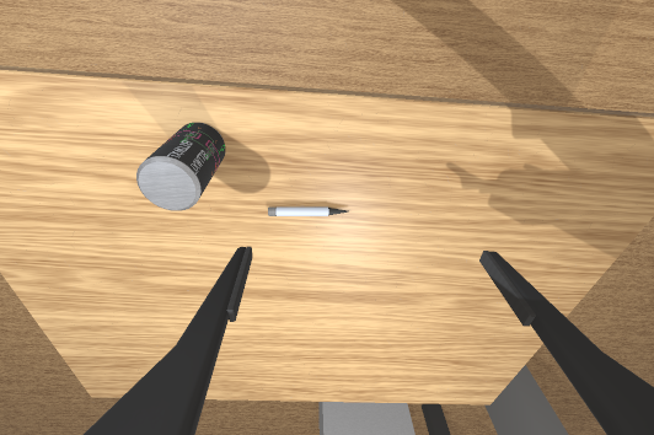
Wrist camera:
nearest to tool tip (the can vs the marker): The can.
which closer to hand, the point at 411,242 or the point at 475,123: The point at 475,123.
the point at 153,79 forward distance from tips along the approach axis: 32.7 cm.
